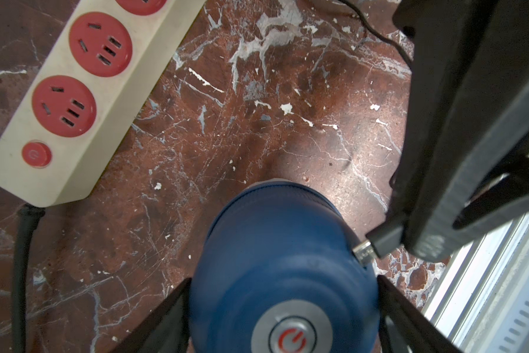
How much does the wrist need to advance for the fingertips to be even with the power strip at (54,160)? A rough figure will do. about 6 cm
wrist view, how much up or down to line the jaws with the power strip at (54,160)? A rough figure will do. 4 cm up
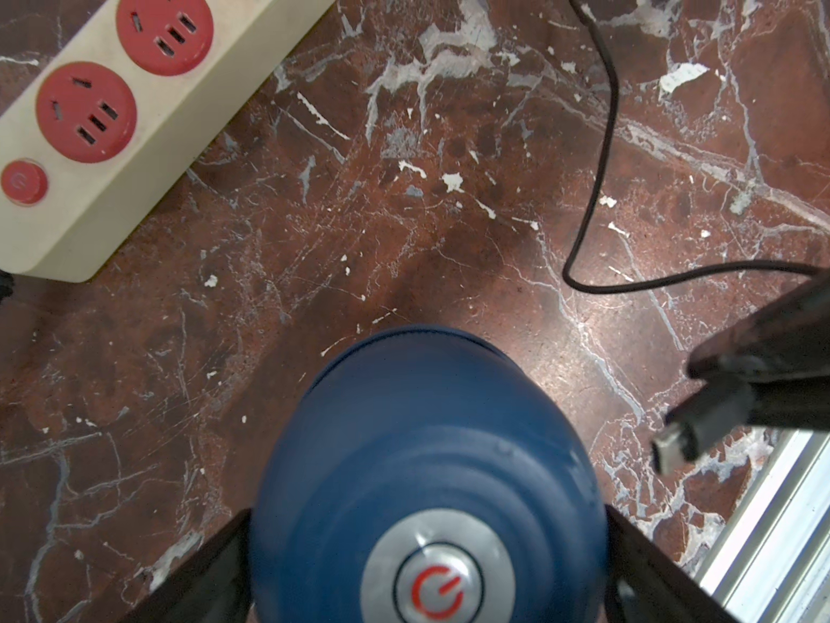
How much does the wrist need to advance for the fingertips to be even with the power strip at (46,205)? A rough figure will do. about 8 cm
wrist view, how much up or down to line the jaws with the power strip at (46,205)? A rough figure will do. 6 cm up
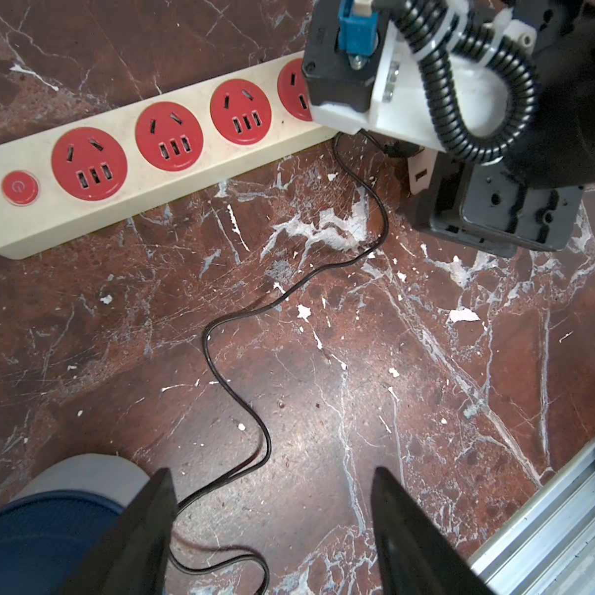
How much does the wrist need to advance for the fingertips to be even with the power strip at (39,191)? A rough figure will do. about 11 cm
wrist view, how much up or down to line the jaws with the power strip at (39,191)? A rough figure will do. 6 cm up
